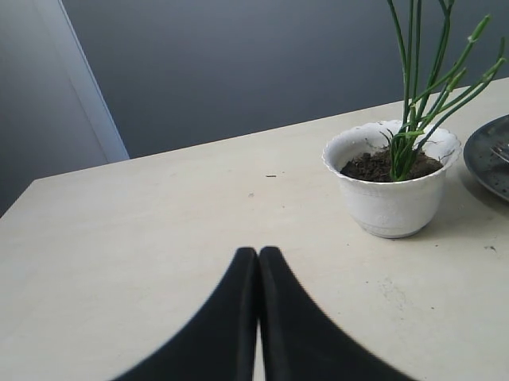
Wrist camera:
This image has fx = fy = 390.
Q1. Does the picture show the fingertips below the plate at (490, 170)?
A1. Yes

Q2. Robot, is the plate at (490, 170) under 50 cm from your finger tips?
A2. Yes

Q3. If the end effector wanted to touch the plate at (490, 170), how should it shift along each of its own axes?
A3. 27.2 cm right, then 8.5 cm down, then 32.7 cm forward

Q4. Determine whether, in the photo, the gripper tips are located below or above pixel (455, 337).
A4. Above

